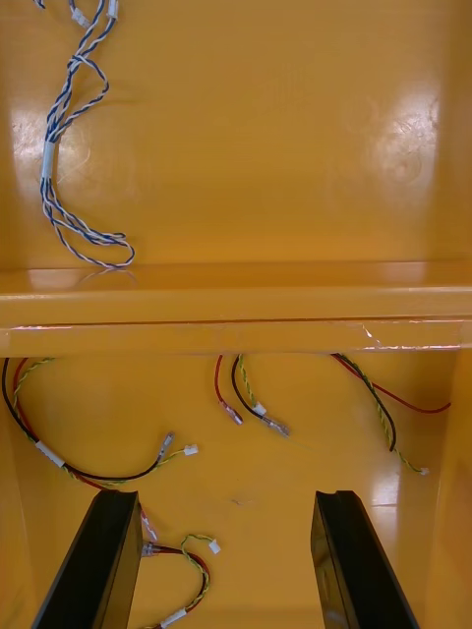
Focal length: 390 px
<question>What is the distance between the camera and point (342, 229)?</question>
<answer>9.1 inches</answer>
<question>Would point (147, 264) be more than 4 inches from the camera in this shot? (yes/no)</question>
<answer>yes</answer>
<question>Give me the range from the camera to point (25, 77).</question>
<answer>8.3 inches</answer>
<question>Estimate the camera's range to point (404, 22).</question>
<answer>8.2 inches</answer>
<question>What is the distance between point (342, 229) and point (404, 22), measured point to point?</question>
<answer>4.5 inches</answer>
